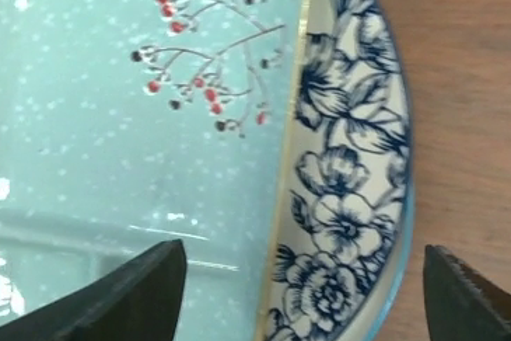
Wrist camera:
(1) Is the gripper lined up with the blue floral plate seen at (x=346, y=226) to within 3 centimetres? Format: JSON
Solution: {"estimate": false}
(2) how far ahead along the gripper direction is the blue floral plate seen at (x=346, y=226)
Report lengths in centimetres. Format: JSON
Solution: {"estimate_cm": 4.1}
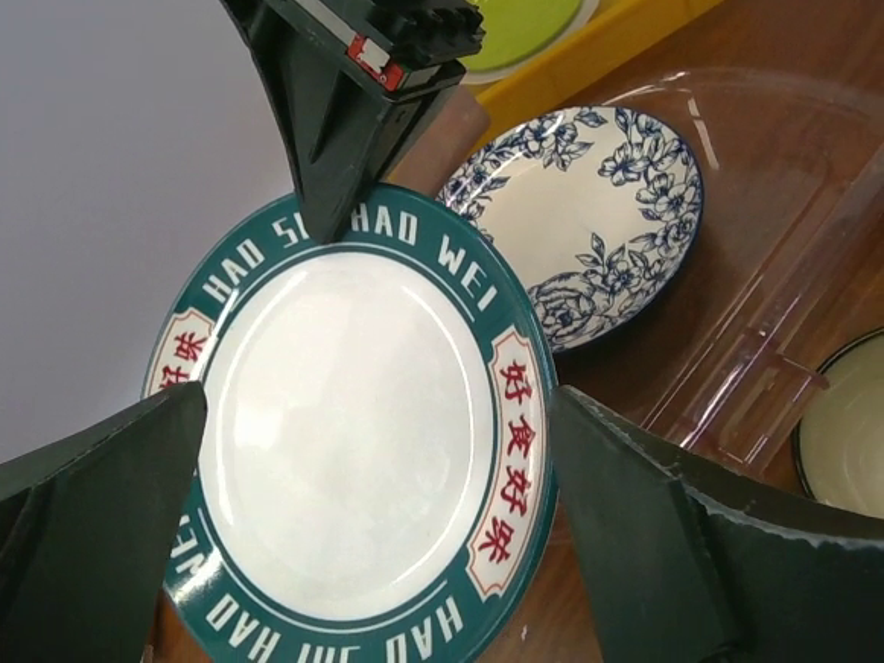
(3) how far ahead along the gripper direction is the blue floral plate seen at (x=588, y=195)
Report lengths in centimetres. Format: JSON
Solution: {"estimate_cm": 27.0}
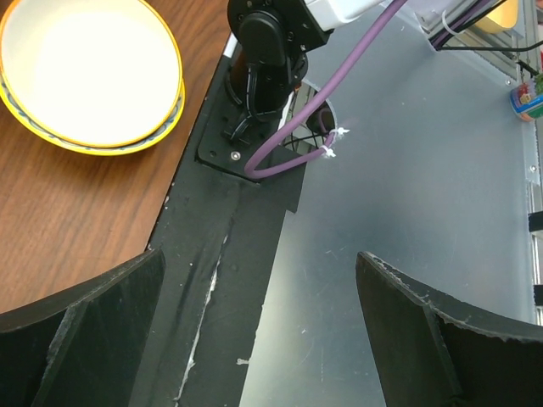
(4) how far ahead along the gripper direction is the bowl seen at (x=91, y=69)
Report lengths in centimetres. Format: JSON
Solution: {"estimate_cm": 14.7}
